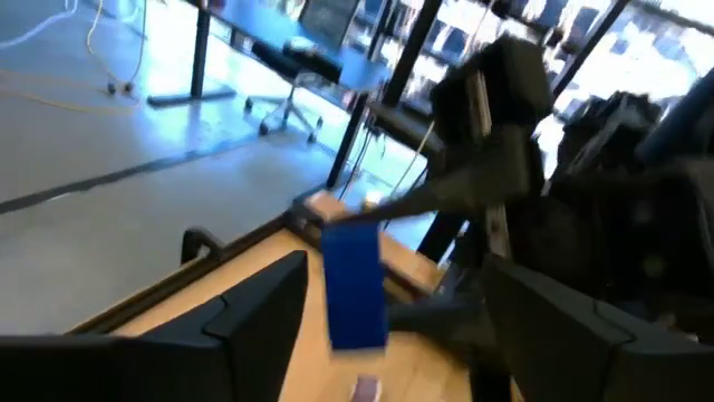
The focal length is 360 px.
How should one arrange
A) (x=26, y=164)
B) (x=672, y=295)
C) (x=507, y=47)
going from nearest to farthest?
(x=672, y=295), (x=507, y=47), (x=26, y=164)

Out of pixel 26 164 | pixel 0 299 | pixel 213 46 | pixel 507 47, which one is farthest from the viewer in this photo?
pixel 213 46

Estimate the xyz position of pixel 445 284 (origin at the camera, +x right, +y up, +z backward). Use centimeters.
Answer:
(16.5, -15.3, -69.9)

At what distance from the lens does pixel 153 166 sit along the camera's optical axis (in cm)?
204.1

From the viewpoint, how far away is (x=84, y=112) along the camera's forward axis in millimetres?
2203

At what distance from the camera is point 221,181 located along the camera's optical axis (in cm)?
216.5

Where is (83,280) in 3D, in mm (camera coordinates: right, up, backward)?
(-1063, -291, -1369)

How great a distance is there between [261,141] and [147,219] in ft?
3.81

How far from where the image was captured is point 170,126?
241.8cm

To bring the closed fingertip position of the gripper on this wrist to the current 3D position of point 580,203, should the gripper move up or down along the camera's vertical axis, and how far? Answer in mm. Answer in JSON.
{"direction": "up", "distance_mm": 20}

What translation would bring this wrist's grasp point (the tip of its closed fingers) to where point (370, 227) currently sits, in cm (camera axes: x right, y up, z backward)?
(-0.7, 1.3, 0.8)

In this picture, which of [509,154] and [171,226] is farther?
[171,226]

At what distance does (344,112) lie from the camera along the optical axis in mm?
3484

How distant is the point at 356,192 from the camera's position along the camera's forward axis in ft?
8.12

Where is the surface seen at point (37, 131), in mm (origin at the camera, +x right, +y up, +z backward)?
(-1740, 397, -1924)

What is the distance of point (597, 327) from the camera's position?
0.06 metres

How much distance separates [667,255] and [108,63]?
3.52 meters

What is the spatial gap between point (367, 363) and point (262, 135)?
2495 millimetres

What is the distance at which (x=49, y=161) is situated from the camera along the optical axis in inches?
70.30

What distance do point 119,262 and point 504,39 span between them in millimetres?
1730

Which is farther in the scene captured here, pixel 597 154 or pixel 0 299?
pixel 0 299

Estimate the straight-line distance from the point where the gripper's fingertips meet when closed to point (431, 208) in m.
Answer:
0.04

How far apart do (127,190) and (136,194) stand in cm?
5.3

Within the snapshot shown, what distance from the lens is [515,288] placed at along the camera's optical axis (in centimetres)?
8.6

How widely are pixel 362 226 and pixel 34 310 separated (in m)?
1.63

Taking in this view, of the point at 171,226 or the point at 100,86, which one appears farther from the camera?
the point at 100,86

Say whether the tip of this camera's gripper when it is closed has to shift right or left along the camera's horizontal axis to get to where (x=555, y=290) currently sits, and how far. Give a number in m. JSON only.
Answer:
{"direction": "right", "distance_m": 0.033}
